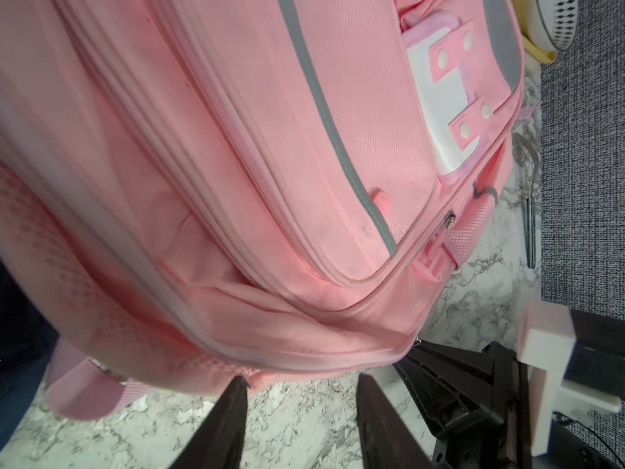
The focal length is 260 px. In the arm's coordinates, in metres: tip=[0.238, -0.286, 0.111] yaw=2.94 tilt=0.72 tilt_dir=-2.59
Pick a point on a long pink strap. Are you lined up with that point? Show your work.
Long pink strap: at (85, 394)
Going straight down, the gripper lands at: (267, 360)
Gap right in the image ≈ -0.070 m
Gap up in the image ≈ -0.027 m
Image right, in the arm's axes = (cos(yaw), sin(yaw)) = (cos(2.94), sin(2.94)) = (-0.980, 0.200)
Image up, in the arm's axes = (-sin(yaw), cos(yaw)) = (-0.200, -0.980)
Move = gap right × image right + gap up × image up = -0.070 × (-0.980, 0.200) + (-0.027) × (-0.200, -0.980) = (0.074, 0.012) m
Goal = tip + move = (0.238, -0.286) + (0.074, 0.012) = (0.312, -0.274) m
Distance to move = √(0.074² + 0.012²) = 0.075 m
Lined up (within 0.02 m)? 0.075 ≥ 0.02, so no
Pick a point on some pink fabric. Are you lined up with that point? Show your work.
Pink fabric: at (177, 222)
Going straight down, the gripper lands at: (267, 360)
Gap right in the image ≈ -0.034 m
Gap up in the image ≈ 0.055 m
Image right, in the arm's axes = (cos(yaw), sin(yaw)) = (cos(2.94), sin(2.94)) = (-0.980, 0.200)
Image up, in the arm's axes = (-sin(yaw), cos(yaw)) = (-0.200, -0.980)
Move = gap right × image right + gap up × image up = -0.034 × (-0.980, 0.200) + 0.055 × (-0.200, -0.980) = (0.022, -0.061) m
Goal = tip + move = (0.238, -0.286) + (0.022, -0.061) = (0.260, -0.347) m
Distance to move = √(0.022² + (-0.061)²) = 0.065 m
Lined up (within 0.02 m)? 0.065 ≥ 0.02, so no
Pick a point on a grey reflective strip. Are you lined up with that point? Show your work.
Grey reflective strip: at (390, 240)
Going straight down, the gripper lands at: (267, 360)
Gap right in the image ≈ 0.099 m
Gap up in the image ≈ 0.047 m
Image right, in the arm's axes = (cos(yaw), sin(yaw)) = (cos(2.94), sin(2.94)) = (-0.980, 0.200)
Image up, in the arm's axes = (-sin(yaw), cos(yaw)) = (-0.200, -0.980)
Move = gap right × image right + gap up × image up = 0.099 × (-0.980, 0.200) + 0.047 × (-0.200, -0.980) = (-0.106, -0.026) m
Goal = tip + move = (0.238, -0.286) + (-0.106, -0.026) = (0.132, -0.312) m
Distance to move = √((-0.106)² + (-0.026)²) = 0.109 m
Lined up (within 0.02 m)? 0.109 ≥ 0.02, so no
